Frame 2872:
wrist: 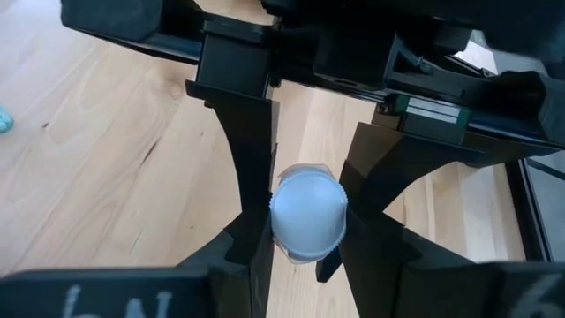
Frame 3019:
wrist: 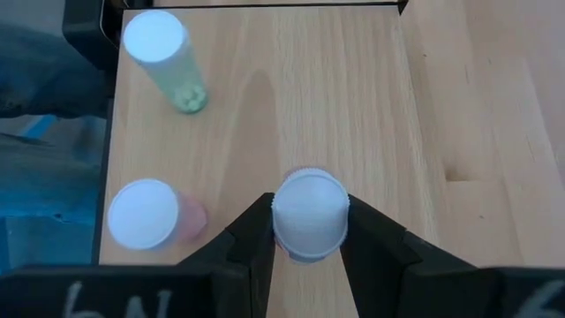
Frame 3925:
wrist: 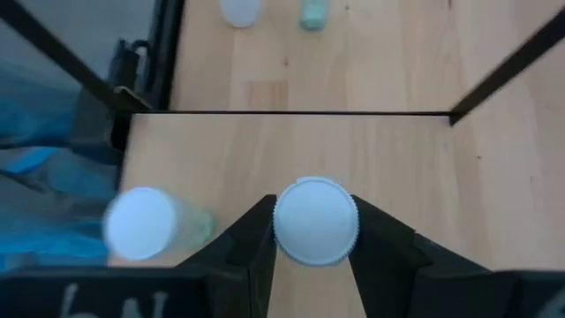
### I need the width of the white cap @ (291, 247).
2.6 centimeters.

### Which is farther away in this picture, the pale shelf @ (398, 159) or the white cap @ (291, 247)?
The pale shelf.

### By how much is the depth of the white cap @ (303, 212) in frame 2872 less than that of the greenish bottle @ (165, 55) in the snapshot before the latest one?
3.2 centimeters.

